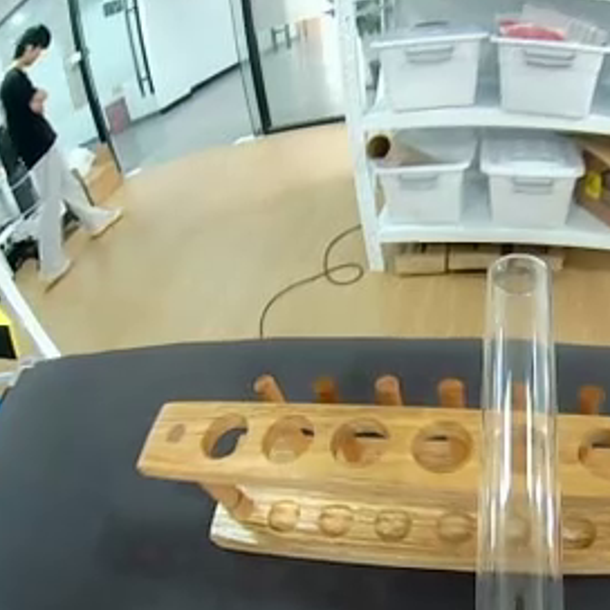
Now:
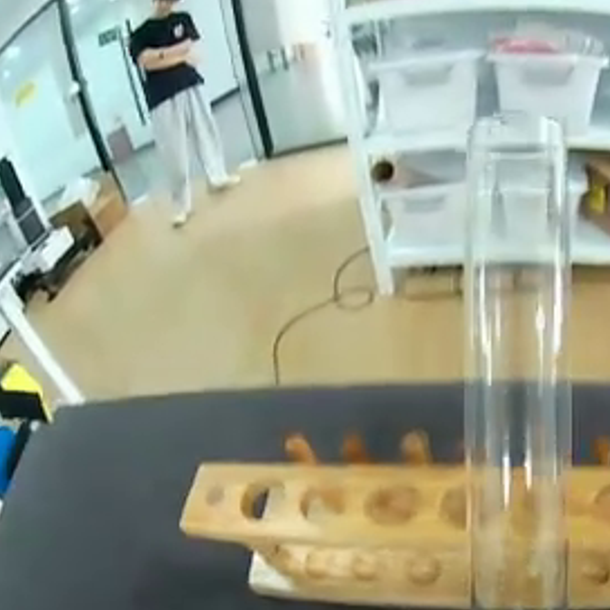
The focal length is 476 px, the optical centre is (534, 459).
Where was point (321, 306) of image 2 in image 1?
[310, 280]
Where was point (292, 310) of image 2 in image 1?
[281, 285]
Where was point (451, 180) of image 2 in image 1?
[446, 163]
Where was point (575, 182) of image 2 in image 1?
[571, 167]
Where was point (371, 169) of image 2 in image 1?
[366, 144]
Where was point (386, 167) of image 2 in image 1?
[382, 142]
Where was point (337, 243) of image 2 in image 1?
[329, 220]
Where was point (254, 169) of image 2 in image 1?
[250, 144]
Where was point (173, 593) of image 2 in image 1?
[135, 547]
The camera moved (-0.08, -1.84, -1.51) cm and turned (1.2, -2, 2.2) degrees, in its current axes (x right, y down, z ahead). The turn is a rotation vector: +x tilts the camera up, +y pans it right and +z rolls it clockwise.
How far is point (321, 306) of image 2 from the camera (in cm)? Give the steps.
Same point in image 1: (310, 280)
Lens distortion: too large to triangulate
Depth by eye ≈ 153.5 cm
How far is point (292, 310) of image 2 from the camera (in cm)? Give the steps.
Same point in image 1: (281, 285)
Lens distortion: too large to triangulate
Depth by eye ≈ 152.5 cm
